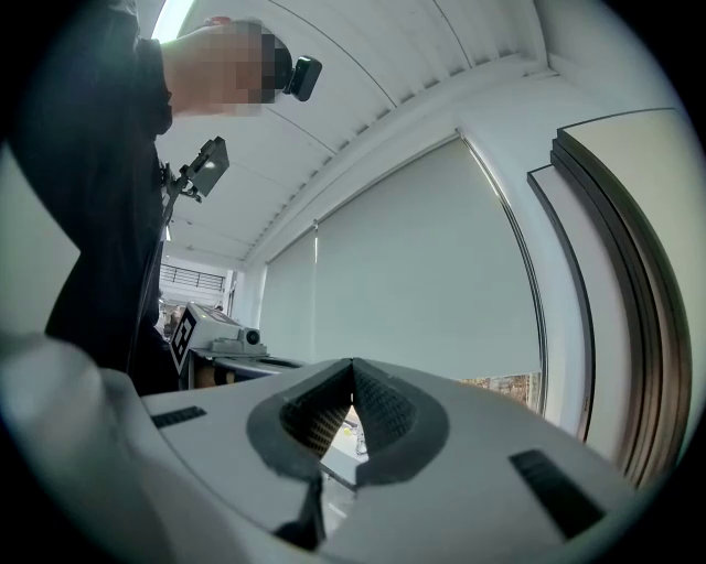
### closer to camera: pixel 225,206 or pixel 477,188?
pixel 477,188

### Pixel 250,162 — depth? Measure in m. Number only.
1.43

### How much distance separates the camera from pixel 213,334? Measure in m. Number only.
0.13

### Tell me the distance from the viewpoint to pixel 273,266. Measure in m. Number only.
2.93

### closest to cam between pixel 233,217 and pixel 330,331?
pixel 330,331

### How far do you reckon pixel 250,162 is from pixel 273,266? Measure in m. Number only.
1.86

